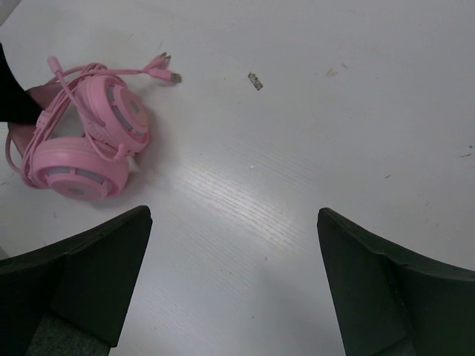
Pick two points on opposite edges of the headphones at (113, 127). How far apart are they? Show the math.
Real size ≈ 12.7 cm
Endpoints: (56, 97), (146, 145)
Size in the image = sqrt((146 - 56)^2 + (145 - 97)^2) = 102 px
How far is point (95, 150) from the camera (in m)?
0.32
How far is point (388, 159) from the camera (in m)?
0.32
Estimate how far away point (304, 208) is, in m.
0.33
